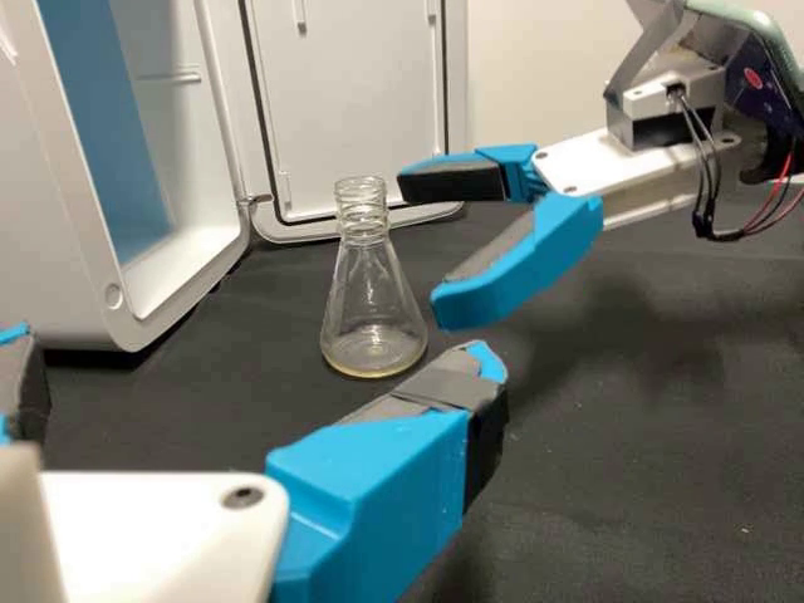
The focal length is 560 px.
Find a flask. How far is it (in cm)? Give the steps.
Location: (369, 303)
Opposite edges: (373, 176), (373, 378)
Size in pixels = 378 − 176 = 202 px
Real size ≈ 13.7 cm
Depth = focal length × real size / size in pixels = 560 × 13.7 / 202 = 38.0 cm
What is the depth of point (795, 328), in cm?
43.1
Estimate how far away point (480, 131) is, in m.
0.86
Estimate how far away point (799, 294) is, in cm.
48.1
